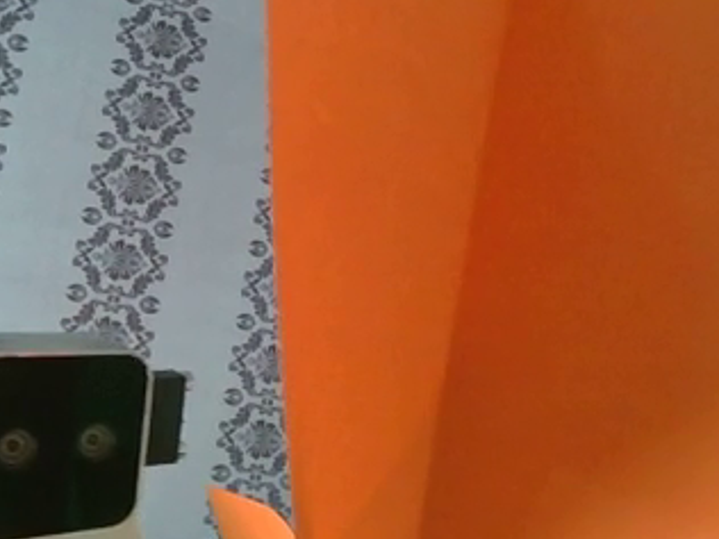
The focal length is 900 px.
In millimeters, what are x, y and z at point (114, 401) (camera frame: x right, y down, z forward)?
(-51, 27, 183)

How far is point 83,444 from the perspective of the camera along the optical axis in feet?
0.591

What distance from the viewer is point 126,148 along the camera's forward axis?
2.247ft

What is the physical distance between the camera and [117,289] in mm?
674

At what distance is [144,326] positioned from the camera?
678 millimetres

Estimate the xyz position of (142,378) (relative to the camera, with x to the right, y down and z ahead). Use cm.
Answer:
(-4.6, 2.3, 18.6)

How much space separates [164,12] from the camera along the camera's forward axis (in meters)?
0.704

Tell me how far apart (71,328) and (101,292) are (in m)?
0.035

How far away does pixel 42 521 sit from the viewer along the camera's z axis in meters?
0.178

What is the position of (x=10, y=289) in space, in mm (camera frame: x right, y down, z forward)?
(-258, 15, 646)

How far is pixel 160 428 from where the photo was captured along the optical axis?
195 millimetres

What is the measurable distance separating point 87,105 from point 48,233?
10.3 cm

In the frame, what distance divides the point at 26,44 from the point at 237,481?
1.222 feet

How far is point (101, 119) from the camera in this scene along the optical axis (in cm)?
68.0

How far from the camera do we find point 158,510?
2.207ft
